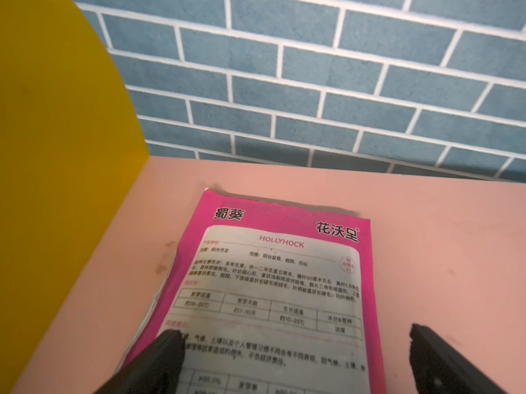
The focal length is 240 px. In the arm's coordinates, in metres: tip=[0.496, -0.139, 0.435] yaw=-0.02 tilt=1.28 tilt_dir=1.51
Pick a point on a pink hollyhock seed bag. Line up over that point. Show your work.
Pink hollyhock seed bag: at (279, 292)
Going straight down, the gripper lands at: (290, 343)
Gap right in the image ≈ -0.005 m
Gap up in the image ≈ 0.021 m
Image right, in the arm's axes = (cos(yaw), sin(yaw)) = (cos(-0.02), sin(-0.02)) = (1.000, -0.020)
Image up, in the arm's axes = (-sin(yaw), cos(yaw)) = (0.020, 1.000)
Move = gap right × image right + gap up × image up = -0.005 × (1.000, -0.020) + 0.021 × (0.020, 1.000) = (-0.005, 0.021) m
Goal = tip + move = (0.496, -0.139) + (-0.005, 0.021) = (0.491, -0.118) m
Length of the move = √((-0.005)² + 0.021²) = 0.022 m
Already lined up (within 0.02 m)? 0.022 ≥ 0.02, so no
